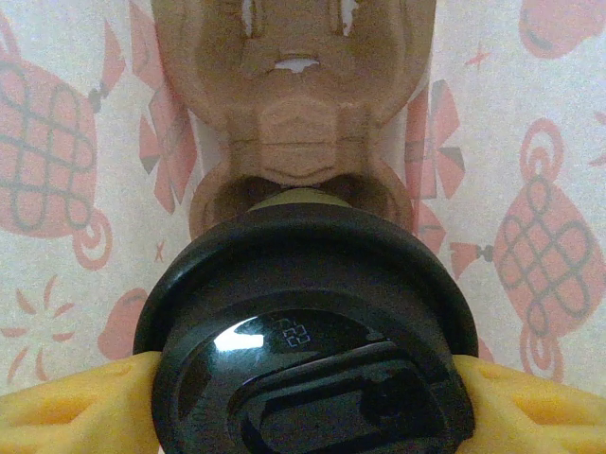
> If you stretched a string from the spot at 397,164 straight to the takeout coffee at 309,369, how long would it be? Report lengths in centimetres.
approximately 14.9 cm
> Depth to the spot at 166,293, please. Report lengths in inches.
approximately 3.2 in
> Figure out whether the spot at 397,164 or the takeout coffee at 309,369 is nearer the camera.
the takeout coffee at 309,369
